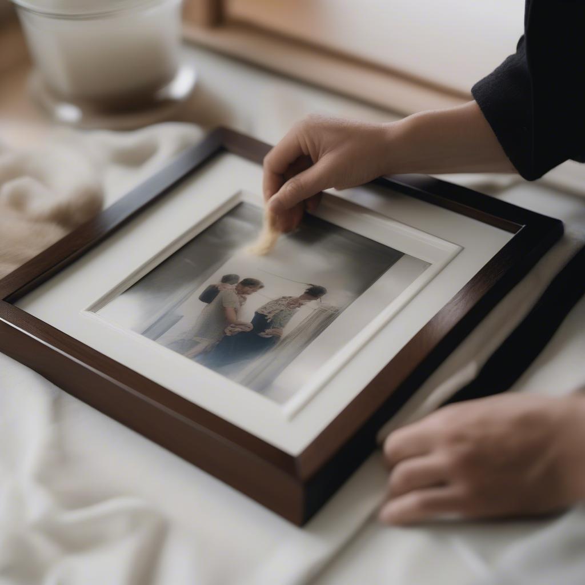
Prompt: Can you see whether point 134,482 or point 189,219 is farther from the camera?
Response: point 189,219

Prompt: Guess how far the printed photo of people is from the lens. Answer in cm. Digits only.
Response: 83.8

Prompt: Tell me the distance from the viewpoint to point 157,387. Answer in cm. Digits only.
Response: 76.4

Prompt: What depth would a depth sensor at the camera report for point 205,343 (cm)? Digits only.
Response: 80.2

